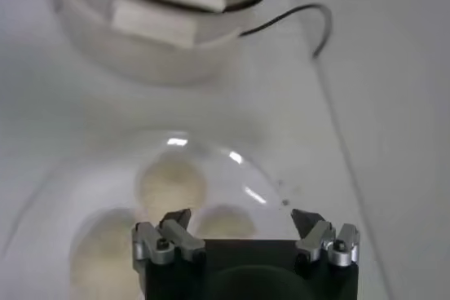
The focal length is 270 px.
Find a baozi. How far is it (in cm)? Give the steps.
Location: (171, 183)
Edges: (137, 195), (201, 174)
Apparent size = sqrt((201 - 137)^2 + (195 - 174)^2) = 67 px
True size ≈ 8.3 cm
Distance from the camera = focal length * true size / apparent size = 270 * 8.3 / 67 = 33.4 cm
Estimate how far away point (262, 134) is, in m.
0.40
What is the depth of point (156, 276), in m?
0.13
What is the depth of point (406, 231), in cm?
40.0
